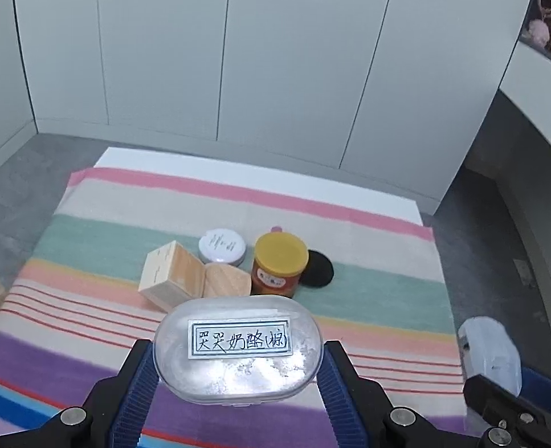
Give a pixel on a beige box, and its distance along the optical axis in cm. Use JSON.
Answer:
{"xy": [175, 274], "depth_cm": 32.3}

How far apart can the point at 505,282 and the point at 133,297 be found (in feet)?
4.504

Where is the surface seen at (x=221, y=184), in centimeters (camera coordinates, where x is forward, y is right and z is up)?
(52.2, -8.1, 5.9)

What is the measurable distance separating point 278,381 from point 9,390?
320 mm

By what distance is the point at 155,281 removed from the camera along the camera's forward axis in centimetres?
31.5

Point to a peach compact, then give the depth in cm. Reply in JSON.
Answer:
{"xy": [229, 281], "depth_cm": 37.7}

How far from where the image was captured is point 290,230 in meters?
0.476

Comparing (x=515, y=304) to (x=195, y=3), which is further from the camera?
(x=515, y=304)

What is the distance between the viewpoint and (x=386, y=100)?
3.557 feet

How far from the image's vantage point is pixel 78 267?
0.369m

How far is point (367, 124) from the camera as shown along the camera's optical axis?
115.7 cm

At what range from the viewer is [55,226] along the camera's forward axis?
406mm

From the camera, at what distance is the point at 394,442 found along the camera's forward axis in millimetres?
66

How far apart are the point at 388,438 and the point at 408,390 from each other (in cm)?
32.2

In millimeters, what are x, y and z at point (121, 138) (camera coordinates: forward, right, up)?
(1343, -635, 373)

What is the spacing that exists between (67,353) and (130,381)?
0.285m

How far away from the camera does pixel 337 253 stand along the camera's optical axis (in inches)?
18.21

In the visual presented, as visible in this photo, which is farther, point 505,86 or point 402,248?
point 505,86

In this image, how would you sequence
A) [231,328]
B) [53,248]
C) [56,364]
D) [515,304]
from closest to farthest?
[231,328] → [56,364] → [53,248] → [515,304]

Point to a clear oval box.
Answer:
[237,351]

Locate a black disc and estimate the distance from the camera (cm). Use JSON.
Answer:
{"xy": [318, 269], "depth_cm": 42.7}

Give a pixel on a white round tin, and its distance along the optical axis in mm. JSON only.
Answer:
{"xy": [221, 244], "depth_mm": 415}

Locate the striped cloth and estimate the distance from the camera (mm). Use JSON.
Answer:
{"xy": [124, 240], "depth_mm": 413}
